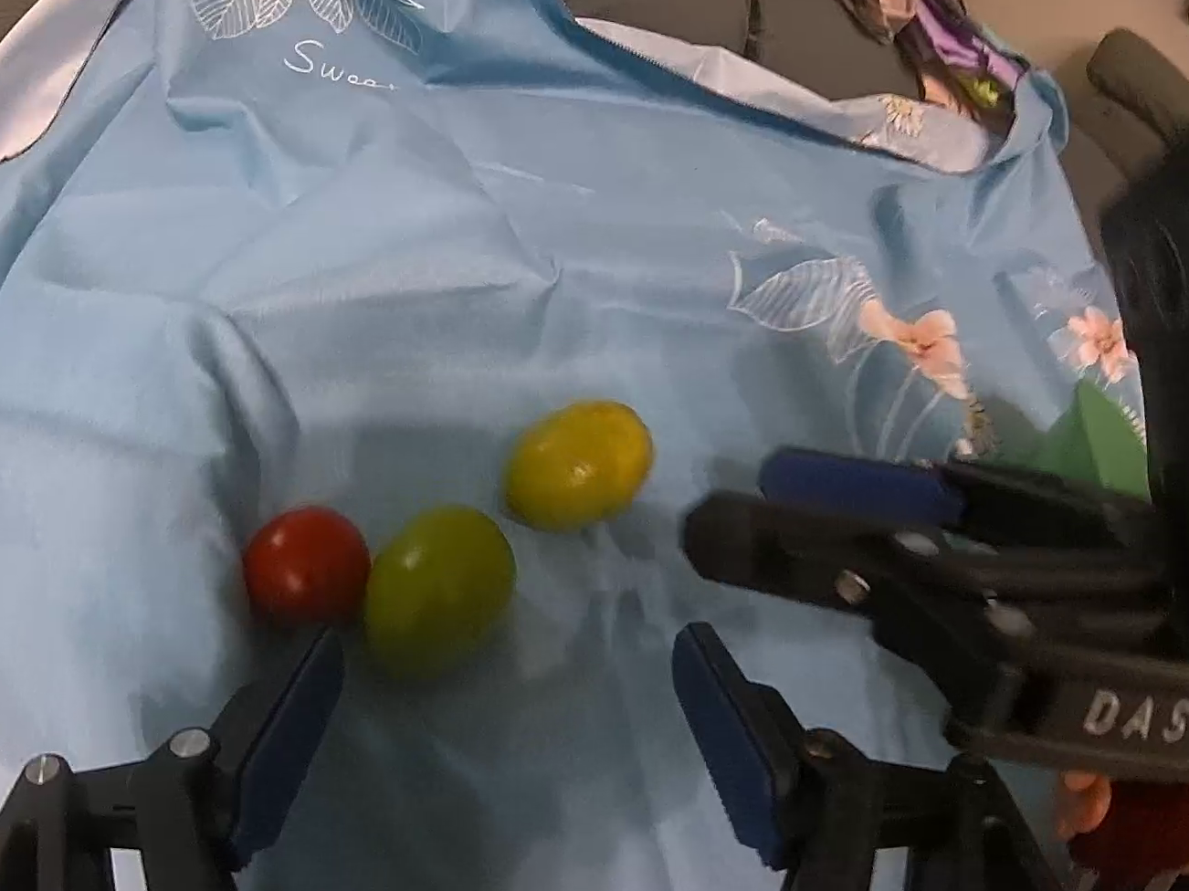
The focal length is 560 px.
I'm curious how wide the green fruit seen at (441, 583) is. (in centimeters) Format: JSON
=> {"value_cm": 4.2}
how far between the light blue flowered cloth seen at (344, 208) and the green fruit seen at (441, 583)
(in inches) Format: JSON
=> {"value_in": 5.7}
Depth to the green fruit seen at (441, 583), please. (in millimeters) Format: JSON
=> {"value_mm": 121}
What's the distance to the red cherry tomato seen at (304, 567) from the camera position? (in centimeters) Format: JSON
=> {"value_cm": 11.9}
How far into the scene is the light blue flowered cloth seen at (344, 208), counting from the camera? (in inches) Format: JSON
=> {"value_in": 7.2}
